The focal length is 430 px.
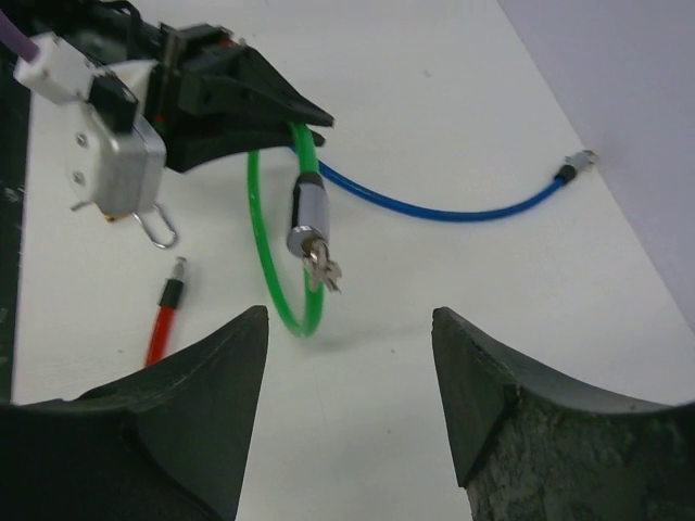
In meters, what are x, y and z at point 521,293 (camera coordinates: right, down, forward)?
(0.192, 0.032, 0.478)

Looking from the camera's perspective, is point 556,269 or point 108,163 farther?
point 556,269

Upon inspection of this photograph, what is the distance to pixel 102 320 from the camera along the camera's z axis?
37.1cm

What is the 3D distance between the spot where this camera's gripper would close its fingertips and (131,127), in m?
0.13

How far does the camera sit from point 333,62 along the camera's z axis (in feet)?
1.91

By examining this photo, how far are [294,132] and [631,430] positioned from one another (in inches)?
11.14

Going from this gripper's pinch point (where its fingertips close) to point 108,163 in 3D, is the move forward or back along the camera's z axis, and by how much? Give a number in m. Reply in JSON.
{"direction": "forward", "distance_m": 0.035}

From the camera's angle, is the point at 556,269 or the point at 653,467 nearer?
the point at 653,467

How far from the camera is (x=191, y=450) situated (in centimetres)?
8.2

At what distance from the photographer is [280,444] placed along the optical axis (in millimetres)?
358

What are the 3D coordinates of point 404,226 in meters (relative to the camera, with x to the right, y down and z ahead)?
(0.060, -0.044, 0.485)

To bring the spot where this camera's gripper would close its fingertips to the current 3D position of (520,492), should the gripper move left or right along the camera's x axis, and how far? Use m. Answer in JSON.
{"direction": "right", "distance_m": 0.031}

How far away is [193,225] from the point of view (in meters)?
0.43

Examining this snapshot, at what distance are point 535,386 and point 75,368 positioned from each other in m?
0.38

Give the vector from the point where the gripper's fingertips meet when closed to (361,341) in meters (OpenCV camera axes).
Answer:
(0.010, 0.055, 0.264)

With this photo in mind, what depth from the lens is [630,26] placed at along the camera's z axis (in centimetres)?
52.5

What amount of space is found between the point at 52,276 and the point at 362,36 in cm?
51.0

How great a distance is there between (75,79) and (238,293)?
0.26 m

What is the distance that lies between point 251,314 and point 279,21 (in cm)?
59.4

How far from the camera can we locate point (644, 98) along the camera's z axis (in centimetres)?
52.2

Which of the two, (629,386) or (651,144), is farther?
(651,144)

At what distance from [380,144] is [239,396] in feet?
1.52

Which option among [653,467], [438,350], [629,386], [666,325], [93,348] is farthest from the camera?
[666,325]

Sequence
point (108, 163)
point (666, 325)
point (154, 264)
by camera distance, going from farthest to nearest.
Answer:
point (666, 325)
point (154, 264)
point (108, 163)

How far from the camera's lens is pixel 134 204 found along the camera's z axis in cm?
20.5

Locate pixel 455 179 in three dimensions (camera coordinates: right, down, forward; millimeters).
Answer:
(131, -108, 534)

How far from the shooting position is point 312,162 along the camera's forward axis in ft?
0.88
